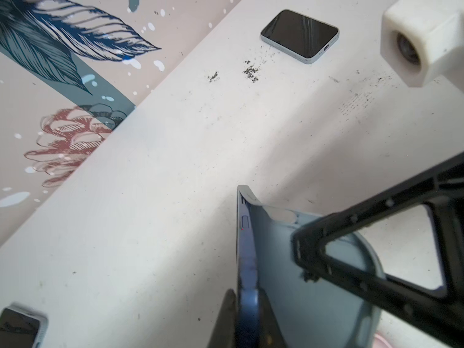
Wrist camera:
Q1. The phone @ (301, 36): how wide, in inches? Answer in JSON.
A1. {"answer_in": 3.2}

